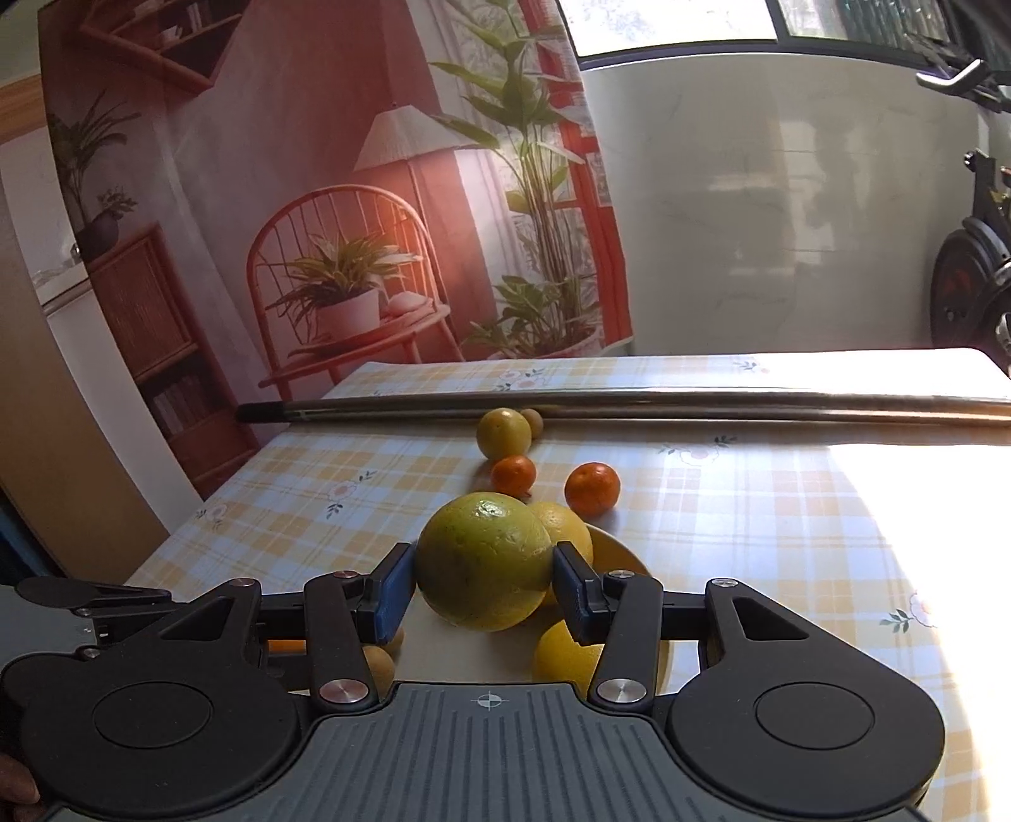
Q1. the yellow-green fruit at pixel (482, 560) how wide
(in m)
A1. 0.039m.

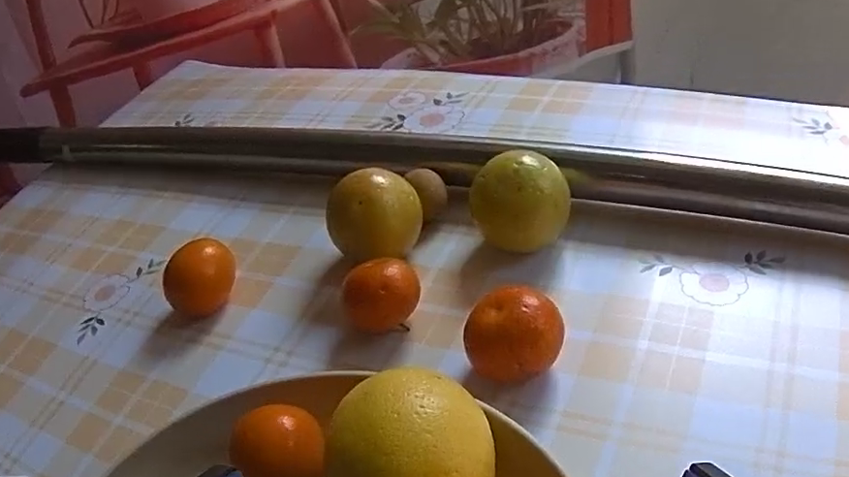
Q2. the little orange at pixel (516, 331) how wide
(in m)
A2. 0.039m.

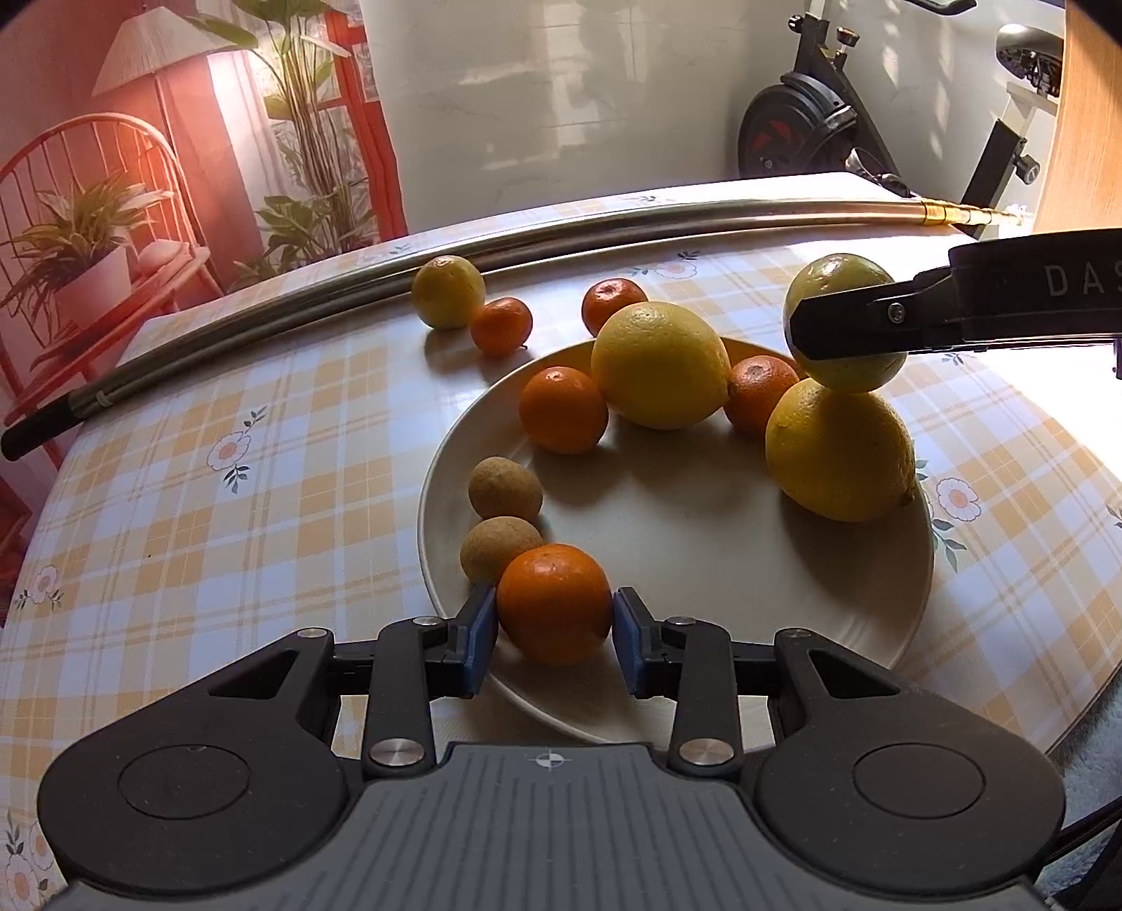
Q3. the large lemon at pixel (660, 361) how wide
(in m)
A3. 0.059m.

